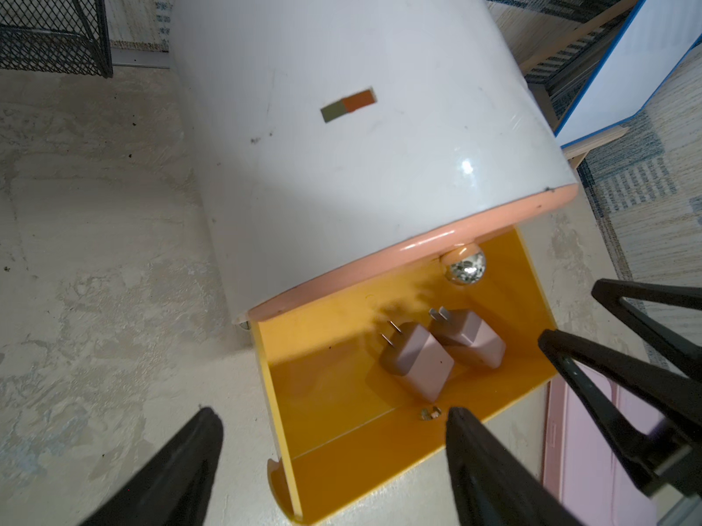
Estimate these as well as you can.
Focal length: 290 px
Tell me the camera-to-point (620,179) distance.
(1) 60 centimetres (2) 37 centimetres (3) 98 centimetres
1
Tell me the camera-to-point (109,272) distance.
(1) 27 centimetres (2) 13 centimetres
1
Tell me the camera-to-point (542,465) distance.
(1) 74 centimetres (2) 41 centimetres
2
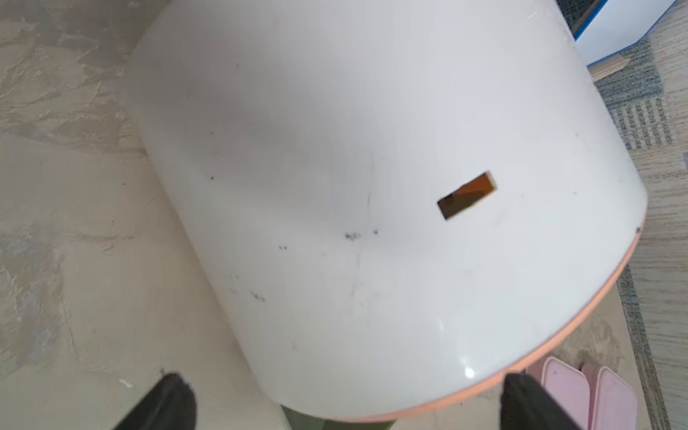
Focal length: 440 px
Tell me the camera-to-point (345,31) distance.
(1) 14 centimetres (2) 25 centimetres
1
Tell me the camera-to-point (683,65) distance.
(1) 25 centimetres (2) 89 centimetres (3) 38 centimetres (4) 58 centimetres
4
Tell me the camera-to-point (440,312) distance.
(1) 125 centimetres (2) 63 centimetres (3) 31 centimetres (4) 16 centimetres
4
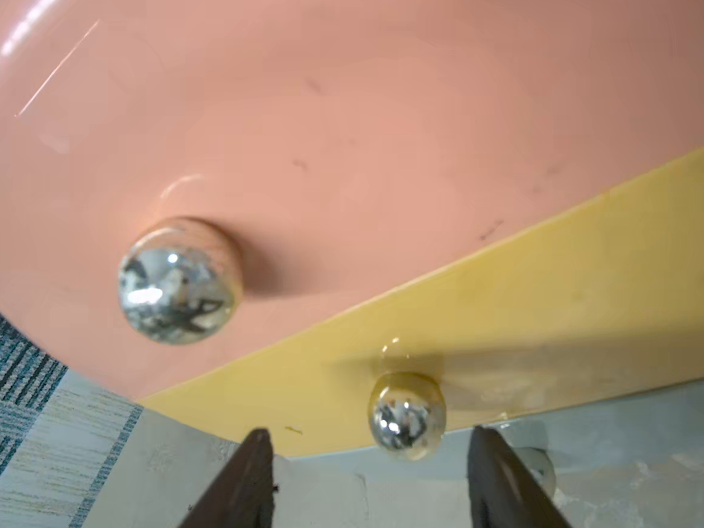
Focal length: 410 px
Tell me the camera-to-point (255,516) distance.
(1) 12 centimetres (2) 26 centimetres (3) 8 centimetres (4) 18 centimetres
3
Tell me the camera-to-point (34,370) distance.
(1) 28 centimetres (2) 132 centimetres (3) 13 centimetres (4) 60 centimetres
4
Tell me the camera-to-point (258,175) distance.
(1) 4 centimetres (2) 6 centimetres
2
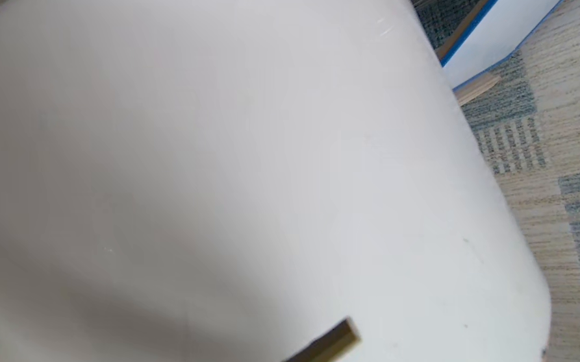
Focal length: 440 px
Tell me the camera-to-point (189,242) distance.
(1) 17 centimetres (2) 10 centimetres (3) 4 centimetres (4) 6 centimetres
2
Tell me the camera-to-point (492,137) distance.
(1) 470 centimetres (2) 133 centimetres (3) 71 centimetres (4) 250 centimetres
3
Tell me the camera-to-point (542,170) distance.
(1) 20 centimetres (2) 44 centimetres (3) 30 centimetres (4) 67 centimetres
4
